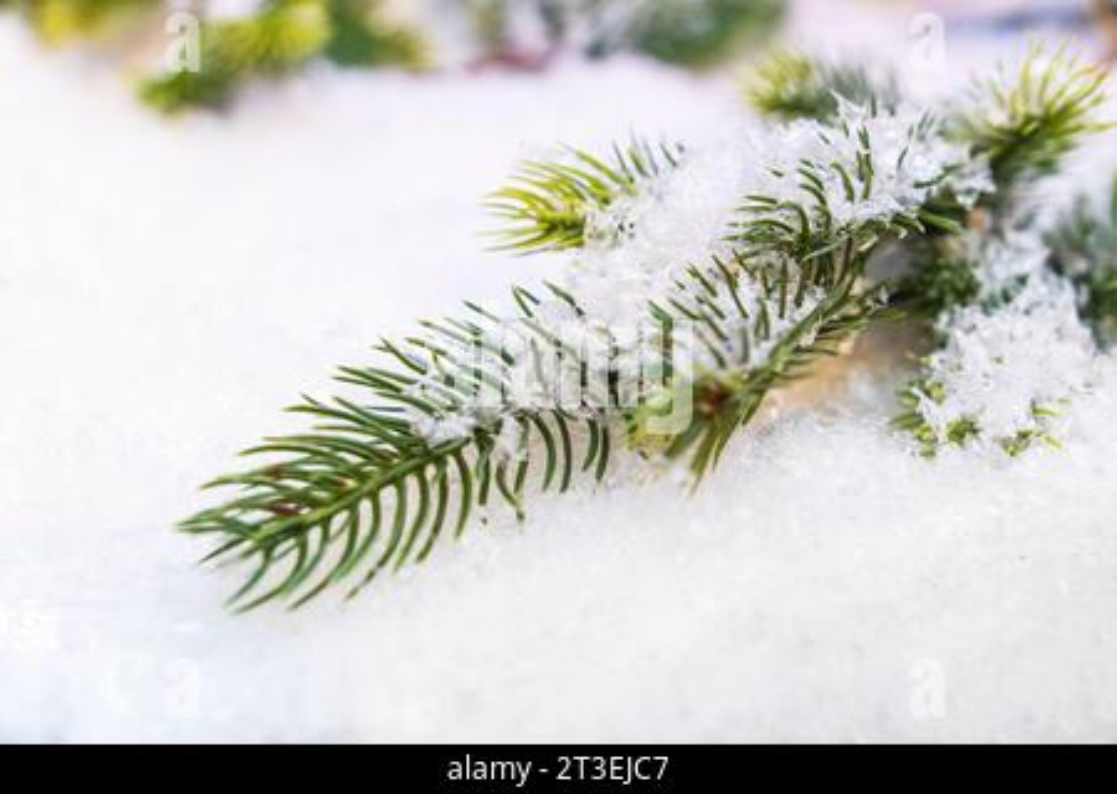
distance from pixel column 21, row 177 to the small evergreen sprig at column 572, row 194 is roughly 7 inches
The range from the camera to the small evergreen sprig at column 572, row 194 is 17 inches.
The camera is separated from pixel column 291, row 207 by 20 inches.
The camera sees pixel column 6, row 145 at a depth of 21 inches.
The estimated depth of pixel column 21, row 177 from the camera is 20 inches.
